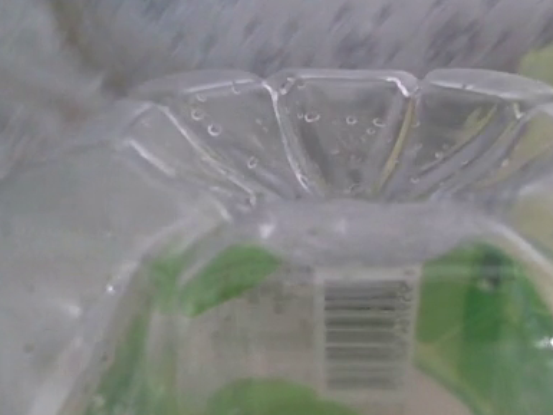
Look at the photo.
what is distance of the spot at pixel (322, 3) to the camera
18.6 inches.
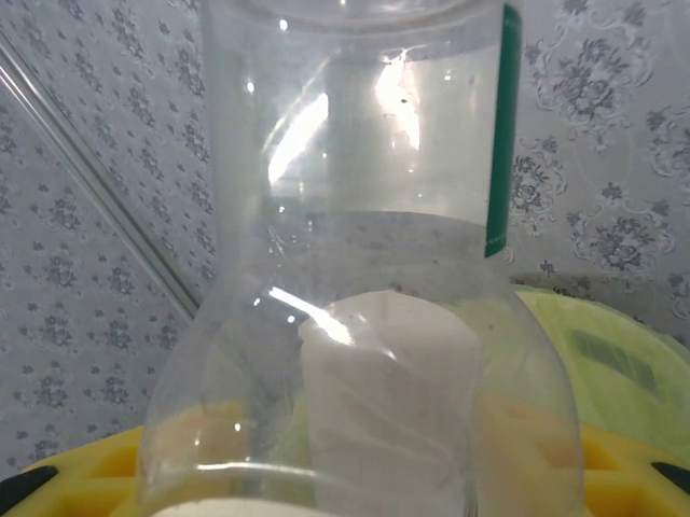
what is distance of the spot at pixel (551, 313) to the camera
12.0 inches.
